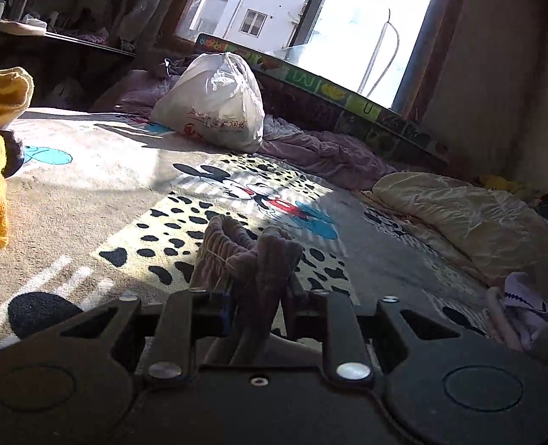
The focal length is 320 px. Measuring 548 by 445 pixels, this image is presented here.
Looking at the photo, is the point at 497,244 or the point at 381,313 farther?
the point at 497,244

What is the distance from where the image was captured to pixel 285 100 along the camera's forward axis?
4.996 feet

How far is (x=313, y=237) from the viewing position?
55.8 centimetres

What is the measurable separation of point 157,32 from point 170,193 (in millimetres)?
1447

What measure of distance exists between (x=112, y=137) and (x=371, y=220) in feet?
2.319

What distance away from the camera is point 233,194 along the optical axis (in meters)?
0.598

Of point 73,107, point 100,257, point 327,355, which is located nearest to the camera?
point 327,355

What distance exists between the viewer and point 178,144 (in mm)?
794

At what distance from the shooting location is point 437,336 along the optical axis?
0.074 m

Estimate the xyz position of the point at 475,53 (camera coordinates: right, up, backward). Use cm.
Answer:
(119.4, 95.5, -137.7)

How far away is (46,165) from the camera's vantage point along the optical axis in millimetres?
371

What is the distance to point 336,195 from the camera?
98.9cm

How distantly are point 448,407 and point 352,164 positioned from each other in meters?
1.256

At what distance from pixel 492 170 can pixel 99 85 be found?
2363mm

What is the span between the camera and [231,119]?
91.4cm

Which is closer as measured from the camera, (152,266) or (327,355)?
(327,355)

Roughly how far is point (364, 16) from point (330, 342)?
188.5 centimetres

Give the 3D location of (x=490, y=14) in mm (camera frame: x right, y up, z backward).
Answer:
(1334, 1216, -1269)

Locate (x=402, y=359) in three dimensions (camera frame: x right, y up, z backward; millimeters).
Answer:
(31, -33, -67)

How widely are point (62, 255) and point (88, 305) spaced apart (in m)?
0.067

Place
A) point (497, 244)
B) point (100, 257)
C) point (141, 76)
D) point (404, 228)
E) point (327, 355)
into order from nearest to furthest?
1. point (327, 355)
2. point (100, 257)
3. point (497, 244)
4. point (404, 228)
5. point (141, 76)

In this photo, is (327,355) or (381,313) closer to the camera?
(327,355)

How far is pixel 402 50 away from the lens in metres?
1.518
